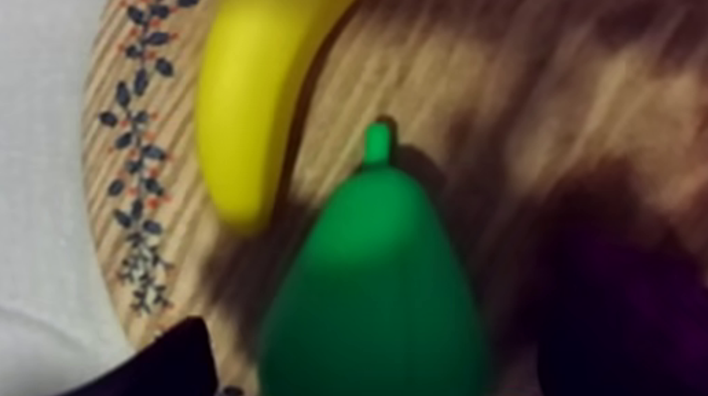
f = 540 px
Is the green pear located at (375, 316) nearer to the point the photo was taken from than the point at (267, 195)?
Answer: yes
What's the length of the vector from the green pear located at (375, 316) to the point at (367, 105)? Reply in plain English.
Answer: The green pear located at (375, 316) and the point at (367, 105) are 2.6in apart.
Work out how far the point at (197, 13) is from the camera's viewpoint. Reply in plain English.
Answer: From where the picture was taken, the point at (197, 13) is about 6.0in away.
